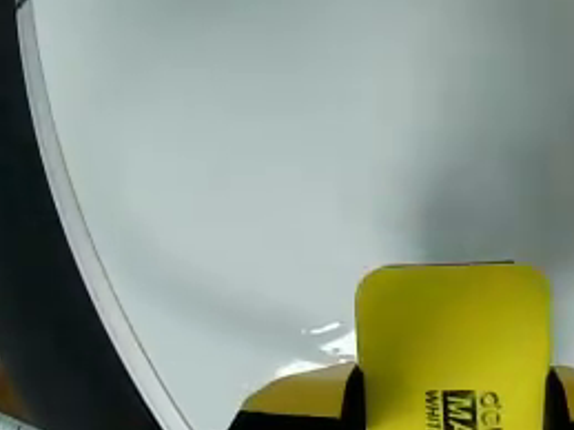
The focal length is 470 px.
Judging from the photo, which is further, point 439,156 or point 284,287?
point 284,287

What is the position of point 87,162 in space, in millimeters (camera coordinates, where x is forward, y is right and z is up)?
(239, -111, 24)

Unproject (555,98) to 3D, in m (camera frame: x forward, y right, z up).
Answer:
(0.161, 0.106, 0.047)

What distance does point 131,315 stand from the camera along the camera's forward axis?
0.228 meters

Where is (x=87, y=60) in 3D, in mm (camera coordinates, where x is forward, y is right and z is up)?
(242, -121, 80)

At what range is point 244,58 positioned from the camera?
0.679 feet

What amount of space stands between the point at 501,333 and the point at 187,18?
20.2 centimetres

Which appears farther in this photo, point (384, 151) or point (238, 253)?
point (238, 253)

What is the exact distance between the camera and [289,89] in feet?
0.653

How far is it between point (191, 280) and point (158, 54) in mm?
110

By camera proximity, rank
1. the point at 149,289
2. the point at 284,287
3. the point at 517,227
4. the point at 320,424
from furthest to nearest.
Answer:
the point at 149,289
the point at 284,287
the point at 517,227
the point at 320,424

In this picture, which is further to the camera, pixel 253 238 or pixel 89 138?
pixel 89 138

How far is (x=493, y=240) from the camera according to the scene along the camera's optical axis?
17.0cm

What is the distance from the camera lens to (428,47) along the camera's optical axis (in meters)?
0.179

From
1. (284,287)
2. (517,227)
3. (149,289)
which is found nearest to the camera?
(517,227)

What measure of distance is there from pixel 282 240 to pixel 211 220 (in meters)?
0.035

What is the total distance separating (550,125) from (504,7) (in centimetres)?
5.6

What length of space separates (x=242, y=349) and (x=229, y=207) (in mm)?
63

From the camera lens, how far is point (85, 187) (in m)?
0.239

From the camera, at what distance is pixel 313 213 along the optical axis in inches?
7.67

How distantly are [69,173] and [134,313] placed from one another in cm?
8.3

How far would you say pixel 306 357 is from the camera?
19.6 centimetres

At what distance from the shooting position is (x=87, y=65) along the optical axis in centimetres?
24.2
